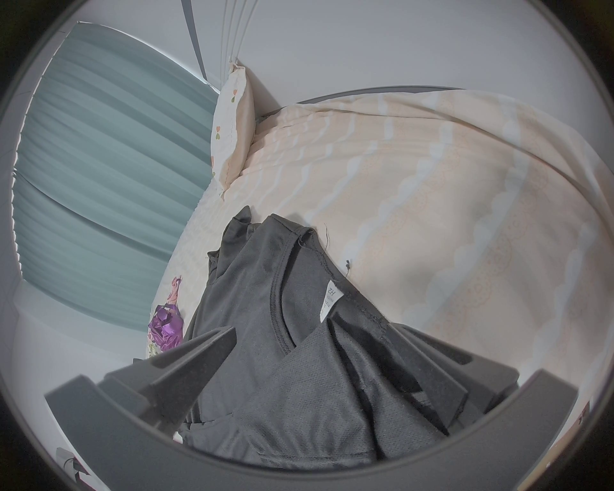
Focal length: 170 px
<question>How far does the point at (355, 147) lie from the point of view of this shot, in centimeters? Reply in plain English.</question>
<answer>The point at (355, 147) appears at a camera distance of 19.6 cm.</answer>
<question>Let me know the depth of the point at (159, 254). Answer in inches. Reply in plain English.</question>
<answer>From the viewpoint of this photo, the point at (159, 254) is 53.7 in away.</answer>
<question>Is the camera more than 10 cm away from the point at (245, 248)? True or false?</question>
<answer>true</answer>
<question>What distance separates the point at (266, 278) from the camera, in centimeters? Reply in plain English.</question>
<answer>The distance from the camera to the point at (266, 278) is 19.6 cm.</answer>
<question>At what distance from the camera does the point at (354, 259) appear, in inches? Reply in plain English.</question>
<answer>Seen from the camera, the point at (354, 259) lies at a depth of 5.6 in.</answer>
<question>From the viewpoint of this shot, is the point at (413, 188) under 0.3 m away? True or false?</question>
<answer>true</answer>
